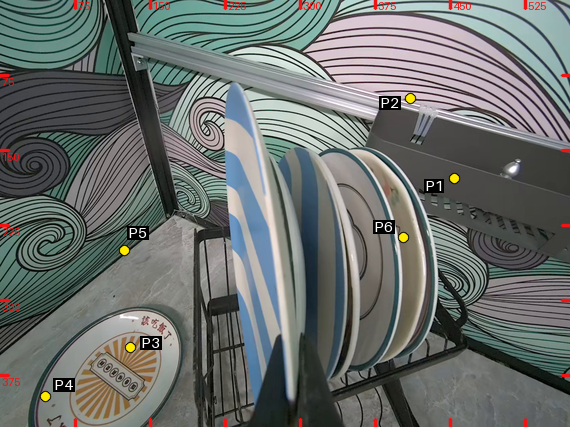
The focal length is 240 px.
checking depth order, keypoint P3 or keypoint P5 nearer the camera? Keypoint P3
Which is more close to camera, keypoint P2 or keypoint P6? Keypoint P6
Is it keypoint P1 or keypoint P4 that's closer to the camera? Keypoint P1
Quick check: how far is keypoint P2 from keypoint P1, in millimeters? 171 mm
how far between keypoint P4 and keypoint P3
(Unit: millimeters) 108 mm
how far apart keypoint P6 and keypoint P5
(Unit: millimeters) 691 mm
